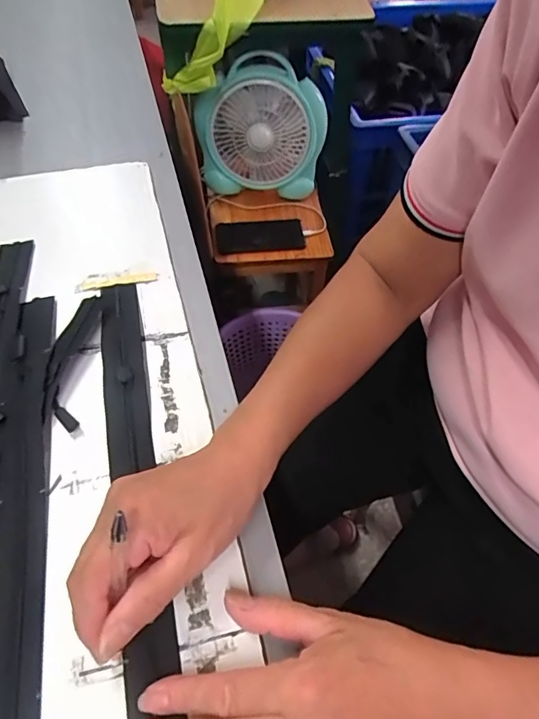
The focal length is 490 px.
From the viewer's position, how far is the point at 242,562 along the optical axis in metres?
0.306

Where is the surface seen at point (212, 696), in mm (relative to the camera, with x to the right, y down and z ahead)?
(-30, 175, 251)

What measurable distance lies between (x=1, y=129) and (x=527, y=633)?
0.774 m

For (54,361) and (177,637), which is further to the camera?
(54,361)

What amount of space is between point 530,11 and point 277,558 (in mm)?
326

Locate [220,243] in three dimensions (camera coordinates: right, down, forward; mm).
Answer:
(-95, -228, 968)

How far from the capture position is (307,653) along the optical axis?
10.11 inches

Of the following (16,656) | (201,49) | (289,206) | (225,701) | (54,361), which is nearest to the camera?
(225,701)

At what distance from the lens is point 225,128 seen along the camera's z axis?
90.2 centimetres

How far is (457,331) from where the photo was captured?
1.297 feet

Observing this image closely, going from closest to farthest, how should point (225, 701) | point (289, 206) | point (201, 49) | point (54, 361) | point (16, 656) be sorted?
point (225, 701) < point (16, 656) < point (54, 361) < point (201, 49) < point (289, 206)

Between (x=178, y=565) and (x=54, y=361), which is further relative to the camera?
(x=54, y=361)

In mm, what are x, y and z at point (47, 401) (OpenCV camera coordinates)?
(-162, 31, 362)

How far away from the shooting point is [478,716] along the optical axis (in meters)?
0.253

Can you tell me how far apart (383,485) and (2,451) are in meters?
0.361

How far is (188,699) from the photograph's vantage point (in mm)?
253

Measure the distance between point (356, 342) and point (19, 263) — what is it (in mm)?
303

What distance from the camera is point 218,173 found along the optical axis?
3.180 ft

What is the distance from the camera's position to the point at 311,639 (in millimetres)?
268

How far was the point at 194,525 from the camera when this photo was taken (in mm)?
262

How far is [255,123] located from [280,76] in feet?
0.286

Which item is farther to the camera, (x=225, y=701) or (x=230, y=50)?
(x=230, y=50)

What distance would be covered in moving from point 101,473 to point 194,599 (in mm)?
107
